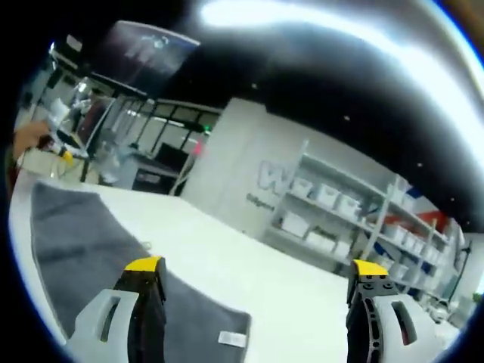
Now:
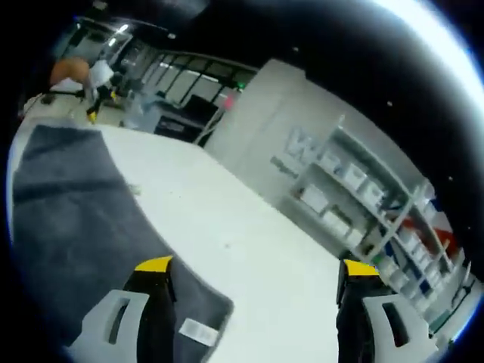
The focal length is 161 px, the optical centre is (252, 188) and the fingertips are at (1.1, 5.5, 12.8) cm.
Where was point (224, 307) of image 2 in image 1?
[245, 320]
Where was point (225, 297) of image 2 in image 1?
[243, 312]
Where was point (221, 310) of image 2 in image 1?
[243, 323]
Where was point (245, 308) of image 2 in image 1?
[263, 320]
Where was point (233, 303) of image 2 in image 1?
[250, 316]
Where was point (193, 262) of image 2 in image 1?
[212, 293]
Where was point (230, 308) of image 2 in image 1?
[250, 320]
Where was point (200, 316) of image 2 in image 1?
[229, 329]
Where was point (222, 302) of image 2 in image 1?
[242, 316]
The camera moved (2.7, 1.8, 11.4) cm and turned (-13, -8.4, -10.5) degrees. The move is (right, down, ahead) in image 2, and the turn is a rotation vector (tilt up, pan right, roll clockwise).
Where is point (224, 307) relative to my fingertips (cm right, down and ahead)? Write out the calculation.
Match in image 1: (245, 320)
Lens distortion: too large to triangulate
Depth by eye ~ 21.9 cm
Right of the camera ~ -4.9 cm
Down from the camera ~ 20.6 cm
Offset = (right, down, depth) - fingertips = (-4.9, 20.6, 21.9) - (1.1, 5.5, 12.8) = (-6.0, 15.1, 9.1) cm
Between the fingers? no
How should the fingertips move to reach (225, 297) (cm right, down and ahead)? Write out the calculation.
Match in image 1: (243, 312)
Lens distortion: too large to triangulate
Depth by eye ~ 24.1 cm
Right of the camera ~ -4.9 cm
Down from the camera ~ 20.0 cm
Offset = (right, down, depth) - fingertips = (-4.9, 20.0, 24.1) - (1.1, 5.5, 12.8) = (-6.0, 14.5, 11.3) cm
Between the fingers? no
